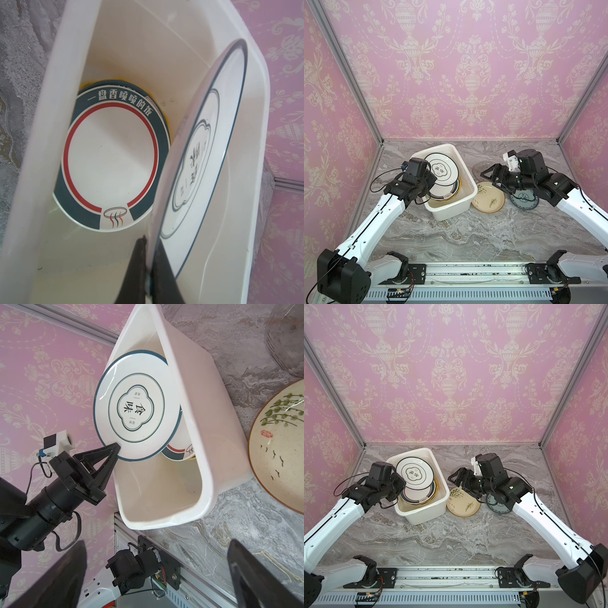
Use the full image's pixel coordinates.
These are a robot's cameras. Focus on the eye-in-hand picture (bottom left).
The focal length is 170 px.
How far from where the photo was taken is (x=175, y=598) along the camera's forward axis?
483 millimetres

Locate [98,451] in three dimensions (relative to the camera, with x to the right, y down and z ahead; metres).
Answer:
(-0.097, -0.007, 0.315)

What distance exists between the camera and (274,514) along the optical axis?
0.286m

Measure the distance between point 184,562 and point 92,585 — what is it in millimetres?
235

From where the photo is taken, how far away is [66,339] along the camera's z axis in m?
0.652

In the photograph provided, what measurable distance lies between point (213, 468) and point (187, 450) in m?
0.191

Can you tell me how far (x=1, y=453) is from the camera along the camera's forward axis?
0.555 m

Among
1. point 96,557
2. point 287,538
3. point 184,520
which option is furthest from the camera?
point 96,557

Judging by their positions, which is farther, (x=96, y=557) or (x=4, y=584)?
(x=96, y=557)

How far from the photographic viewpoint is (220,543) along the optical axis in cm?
36.8

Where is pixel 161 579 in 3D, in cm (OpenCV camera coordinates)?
(3.0, 34.7, 52.2)

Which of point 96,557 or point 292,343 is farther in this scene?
point 96,557

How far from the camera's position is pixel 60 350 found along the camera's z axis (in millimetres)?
640

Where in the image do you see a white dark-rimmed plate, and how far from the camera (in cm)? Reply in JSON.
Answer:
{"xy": [137, 407], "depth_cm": 30.9}

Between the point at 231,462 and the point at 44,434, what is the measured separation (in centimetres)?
63.4

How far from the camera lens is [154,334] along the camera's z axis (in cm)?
32.1

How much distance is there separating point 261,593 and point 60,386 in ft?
2.487

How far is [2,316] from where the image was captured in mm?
542
